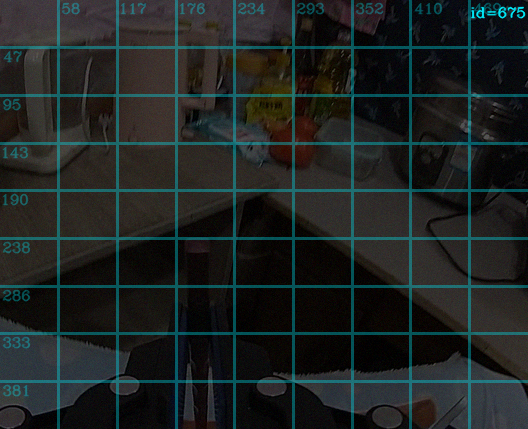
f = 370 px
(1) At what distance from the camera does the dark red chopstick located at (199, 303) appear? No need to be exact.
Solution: Roughly 0.12 m.
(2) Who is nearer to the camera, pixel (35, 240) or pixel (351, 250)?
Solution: Pixel (35, 240).
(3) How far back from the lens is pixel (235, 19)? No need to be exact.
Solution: Roughly 0.93 m.
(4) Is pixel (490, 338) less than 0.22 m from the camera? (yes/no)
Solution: No.
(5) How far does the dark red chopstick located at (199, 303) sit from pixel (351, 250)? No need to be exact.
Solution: Roughly 0.49 m.
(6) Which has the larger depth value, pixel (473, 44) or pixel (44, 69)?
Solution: Pixel (473, 44).
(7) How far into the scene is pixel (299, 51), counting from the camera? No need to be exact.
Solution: Roughly 0.94 m.
